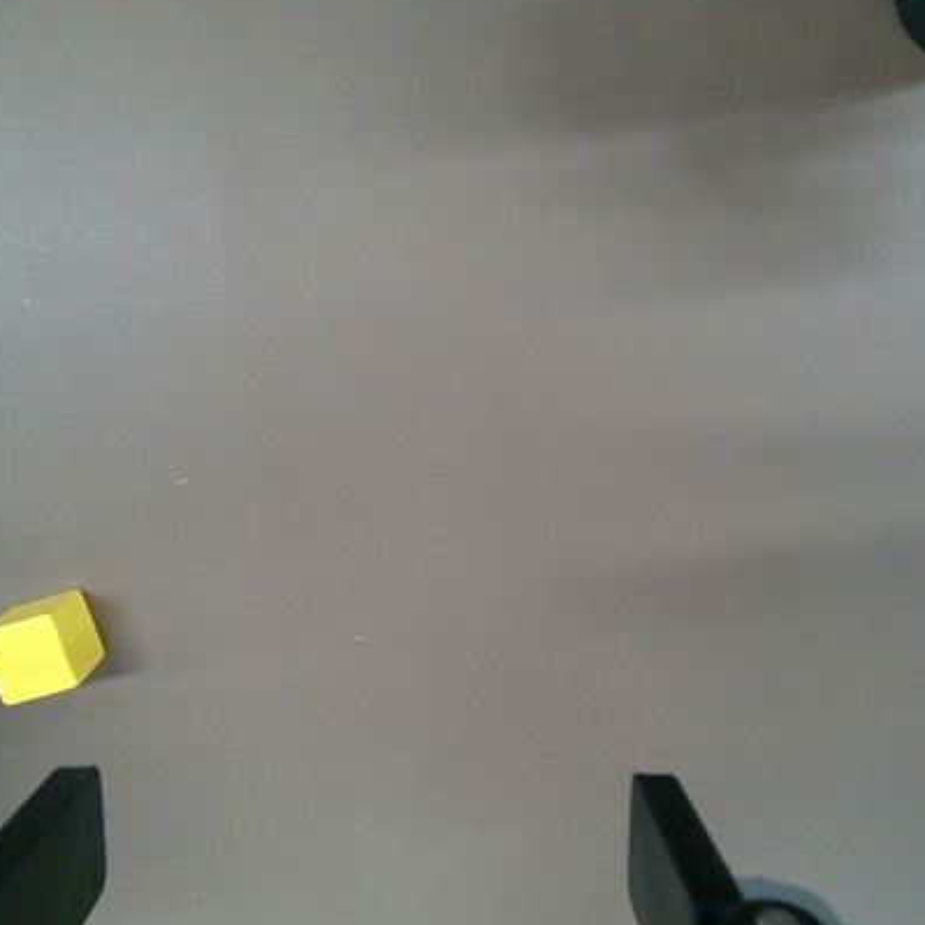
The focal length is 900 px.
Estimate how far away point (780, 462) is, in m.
0.563
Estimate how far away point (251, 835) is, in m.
0.616
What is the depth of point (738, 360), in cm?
55.1
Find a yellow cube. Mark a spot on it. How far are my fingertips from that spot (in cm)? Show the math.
Where the fingertips would meet: pixel (375, 796), depth ≈ 16.4 cm
Yellow cube: pixel (40, 650), depth ≈ 53.5 cm
Forward = object depth - fingertip depth = 53.5 - 16.4 = 37.1 cm
Right of the fingertips ≈ -22.5 cm
Down from the fingertips ≈ 4.9 cm
Total distance = √(forward² + right² + down²) = √(37.1² + (-22.5)² + 4.9²) = 43.7 cm
